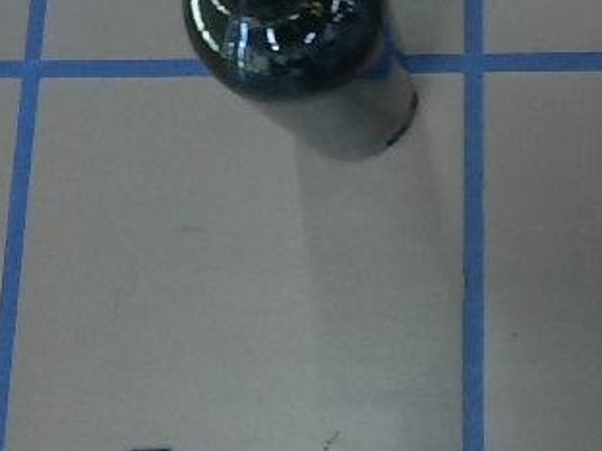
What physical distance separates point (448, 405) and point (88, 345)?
183 millimetres

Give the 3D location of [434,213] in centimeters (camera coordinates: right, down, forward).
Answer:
(6.5, -0.6, 43.6)

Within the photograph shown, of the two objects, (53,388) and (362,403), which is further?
(53,388)

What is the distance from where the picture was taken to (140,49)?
488mm

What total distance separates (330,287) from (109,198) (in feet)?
0.418

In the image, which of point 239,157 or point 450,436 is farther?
point 239,157

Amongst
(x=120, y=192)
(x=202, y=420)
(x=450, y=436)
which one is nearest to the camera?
(x=450, y=436)

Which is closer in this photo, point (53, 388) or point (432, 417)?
point (432, 417)

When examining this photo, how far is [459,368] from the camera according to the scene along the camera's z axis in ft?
1.388

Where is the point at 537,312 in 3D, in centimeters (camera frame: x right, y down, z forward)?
(11.1, 4.1, 41.8)

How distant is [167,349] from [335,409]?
9.0cm

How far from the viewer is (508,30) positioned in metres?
0.441

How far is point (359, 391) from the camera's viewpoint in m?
0.433

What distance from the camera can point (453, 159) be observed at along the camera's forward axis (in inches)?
17.22

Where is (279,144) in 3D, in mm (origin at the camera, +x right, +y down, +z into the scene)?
(-11, -42, 461)

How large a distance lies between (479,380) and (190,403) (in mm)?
140

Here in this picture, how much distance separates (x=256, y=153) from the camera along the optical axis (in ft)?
1.519

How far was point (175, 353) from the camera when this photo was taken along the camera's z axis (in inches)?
17.99

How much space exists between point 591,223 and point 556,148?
0.132 feet

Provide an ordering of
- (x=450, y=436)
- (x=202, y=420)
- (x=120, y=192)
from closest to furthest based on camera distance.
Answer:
(x=450, y=436) < (x=202, y=420) < (x=120, y=192)

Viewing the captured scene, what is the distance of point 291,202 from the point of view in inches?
17.88

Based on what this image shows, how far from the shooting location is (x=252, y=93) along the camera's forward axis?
306mm

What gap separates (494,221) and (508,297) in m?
0.037
